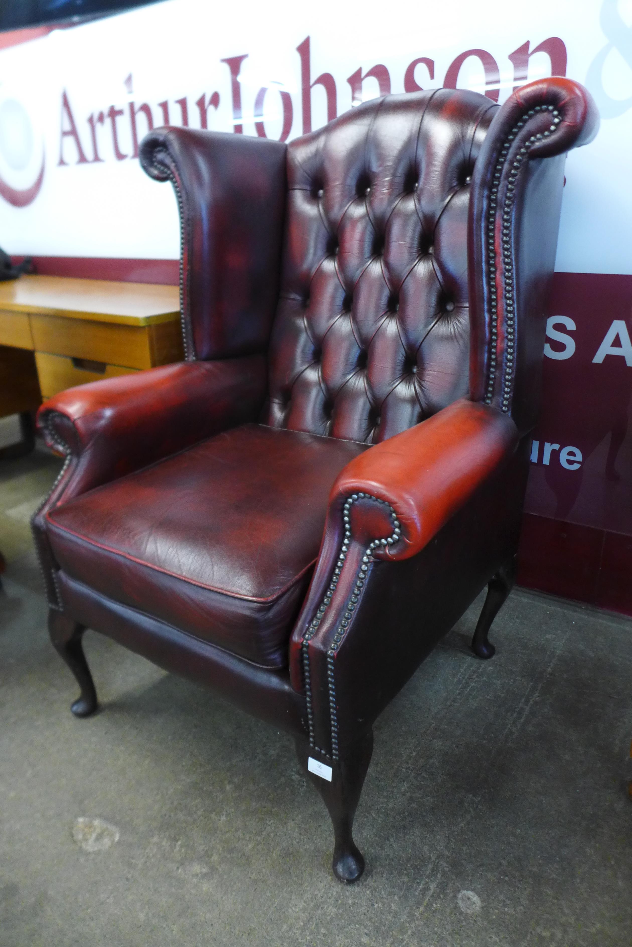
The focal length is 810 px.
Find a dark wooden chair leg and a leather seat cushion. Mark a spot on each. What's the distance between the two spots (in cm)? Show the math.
Dark wooden chair leg: pixel (341, 800), depth: about 111.0 cm
Leather seat cushion: pixel (209, 535), depth: about 116.8 cm
Offset in the image plane: about 40.6 cm
Depth offset = 116.8 - 111.0 = 5.8 cm
Distance = sqrt(offset in the image plane^2 + depth offset^2) = sqrt(40.6^2 + 5.8^2) = 41.0 cm
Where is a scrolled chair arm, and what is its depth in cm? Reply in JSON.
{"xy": [387, 532], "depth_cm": 97.4}
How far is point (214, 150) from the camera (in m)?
1.510
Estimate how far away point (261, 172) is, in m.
1.579
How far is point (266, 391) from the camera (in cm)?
171.6
